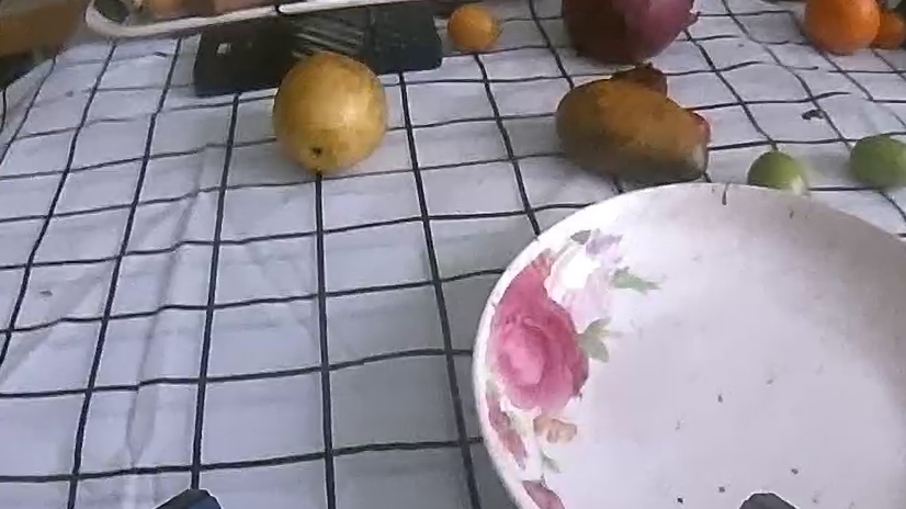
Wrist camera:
Is the yellow round fruit @ (331,115) less than 90 mm wide? Format: JSON
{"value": true}
Toward the yellow round fruit @ (331,115): must the flowered white plate @ (679,352) shift left or right in the frame? Format: JSON
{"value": "left"}
Image-space vertical direction needed to move the flowered white plate @ (679,352) onto the yellow round fruit @ (331,115): up or down? Format: JSON
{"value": "up"}
